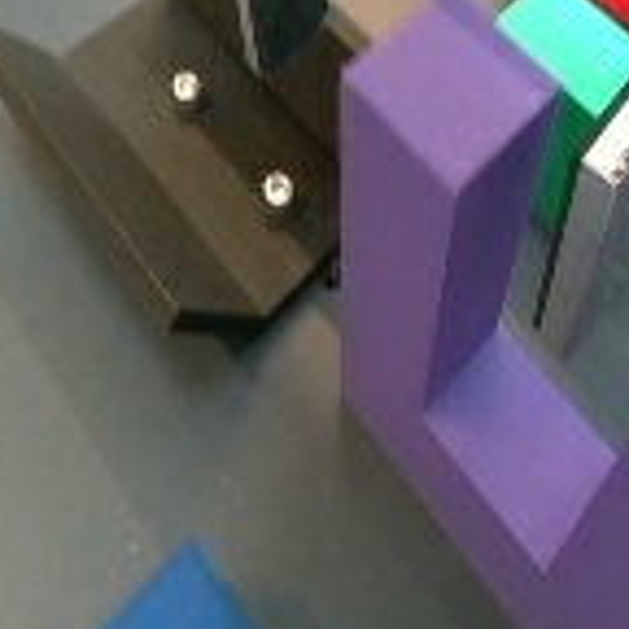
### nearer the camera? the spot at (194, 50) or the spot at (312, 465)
The spot at (312, 465) is the nearer one.

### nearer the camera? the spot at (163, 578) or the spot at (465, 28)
The spot at (465, 28) is the nearer one.

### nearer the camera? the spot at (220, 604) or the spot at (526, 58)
The spot at (526, 58) is the nearer one.

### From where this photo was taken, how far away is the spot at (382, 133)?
It's roughly 12.4 centimeters from the lens.

